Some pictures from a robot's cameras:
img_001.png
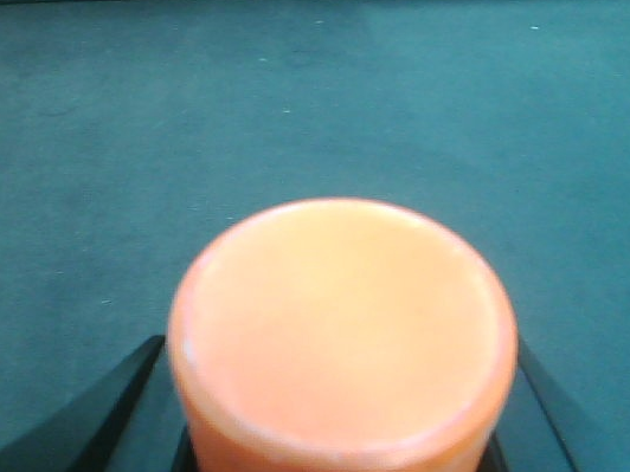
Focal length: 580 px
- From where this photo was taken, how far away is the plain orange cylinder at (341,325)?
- The plain orange cylinder at (341,325) sits 3.2 in from the camera.
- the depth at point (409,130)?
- Along the camera's viewing axis, point (409,130) is 25.5 in out.
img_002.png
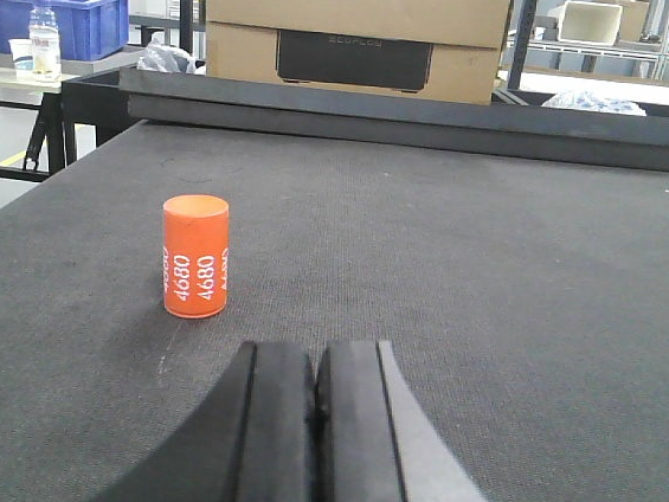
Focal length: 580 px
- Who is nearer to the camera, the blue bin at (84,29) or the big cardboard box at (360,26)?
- Looking at the blue bin at (84,29) and the big cardboard box at (360,26), what sits nearer the lens is the big cardboard box.
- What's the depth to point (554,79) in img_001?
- Point (554,79) in img_001 has a depth from the camera of 28.5 in.
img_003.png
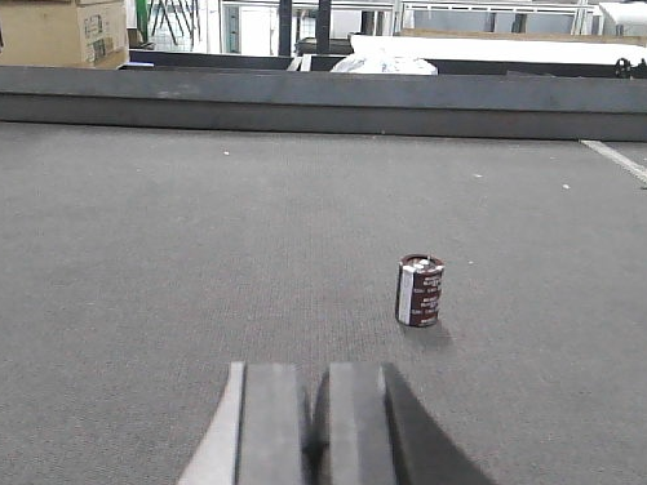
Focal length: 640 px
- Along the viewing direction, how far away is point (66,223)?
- The z-distance from the camera to point (66,223) is 22.5 in.
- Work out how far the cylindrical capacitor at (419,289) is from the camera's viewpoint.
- From where the picture was taken, the cylindrical capacitor at (419,289) is about 16.9 in away.
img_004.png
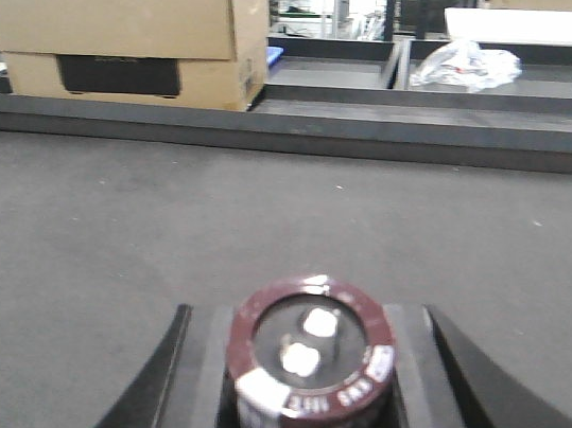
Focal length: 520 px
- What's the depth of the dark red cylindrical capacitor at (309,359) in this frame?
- The z-distance from the camera to the dark red cylindrical capacitor at (309,359) is 3.7 in.
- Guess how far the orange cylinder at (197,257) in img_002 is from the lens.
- The scene depth at the orange cylinder at (197,257) in img_002 is 15.5 in.
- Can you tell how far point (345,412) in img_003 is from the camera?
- The distance from the camera to point (345,412) in img_003 is 3.8 in.
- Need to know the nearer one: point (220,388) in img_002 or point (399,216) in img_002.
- Depth-wise, of point (220,388) in img_002 and point (399,216) in img_002, the nearer is point (220,388) in img_002.
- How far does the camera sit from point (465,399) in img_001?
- Seen from the camera, point (465,399) in img_001 lies at a depth of 2.9 in.
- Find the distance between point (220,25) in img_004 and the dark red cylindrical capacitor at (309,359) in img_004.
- From point (220,25) in img_004 to the dark red cylindrical capacitor at (309,359) in img_004 it is 35.4 in.
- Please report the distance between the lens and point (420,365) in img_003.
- Along the camera's viewing axis, point (420,365) in img_003 is 15.6 in out.
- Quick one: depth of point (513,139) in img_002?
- From where the picture was taken, point (513,139) in img_002 is about 36.2 in away.
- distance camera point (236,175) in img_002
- Measured from the camera, point (236,175) in img_002 is 28.2 in away.
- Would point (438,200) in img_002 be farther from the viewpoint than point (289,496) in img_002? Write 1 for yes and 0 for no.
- 1
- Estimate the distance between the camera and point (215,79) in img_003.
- From where the picture was taken, point (215,79) in img_003 is about 35.1 in away.
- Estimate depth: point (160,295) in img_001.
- The distance from the camera to point (160,295) in img_001 is 19.3 in.
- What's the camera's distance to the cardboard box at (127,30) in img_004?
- The camera is separated from the cardboard box at (127,30) in img_004 by 37.2 in.
